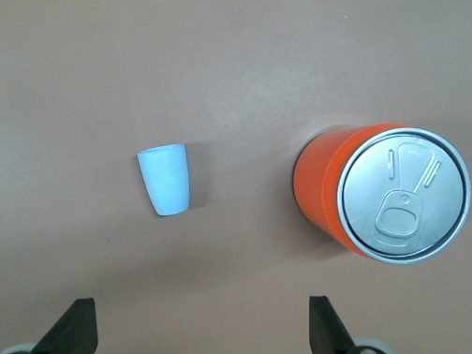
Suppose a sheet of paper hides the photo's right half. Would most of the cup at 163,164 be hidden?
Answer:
No
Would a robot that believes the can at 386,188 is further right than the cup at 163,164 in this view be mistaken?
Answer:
No
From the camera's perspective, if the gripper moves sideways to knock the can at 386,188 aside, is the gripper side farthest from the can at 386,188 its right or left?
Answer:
Left
